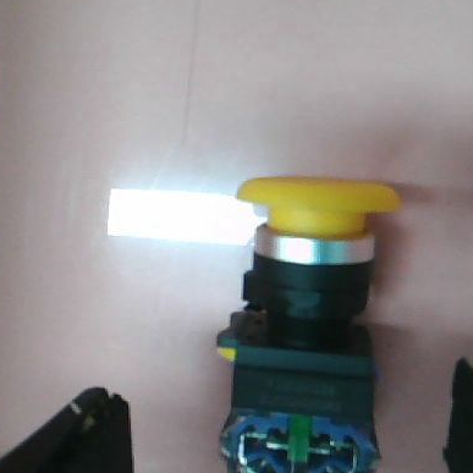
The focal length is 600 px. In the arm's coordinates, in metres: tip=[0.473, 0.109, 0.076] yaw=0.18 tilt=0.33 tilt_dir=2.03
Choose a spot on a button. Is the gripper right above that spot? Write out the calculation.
Button: pixel (304, 351)
Going straight down, the gripper lands at: (296, 401)
Error right in the picture ≈ 0.002 m
Error up in the picture ≈ 0.012 m
Picture right, in the arm's axes = (cos(yaw), sin(yaw)) = (cos(0.18), sin(0.18)) = (0.984, 0.179)
Picture up, in the arm's axes = (-sin(yaw), cos(yaw)) = (-0.179, 0.984)
Move = error right × picture right + error up × picture up = 0.002 × (0.984, 0.179) + 0.012 × (-0.179, 0.984) = (0.000, 0.012) m
Goal = tip + move = (0.473, 0.109) + (0.000, 0.012) = (0.473, 0.121) m
Distance to move = √(0.000² + 0.012²) = 0.012 m
Lined up (within 0.02 m)? 0.012 < 0.02, so yes
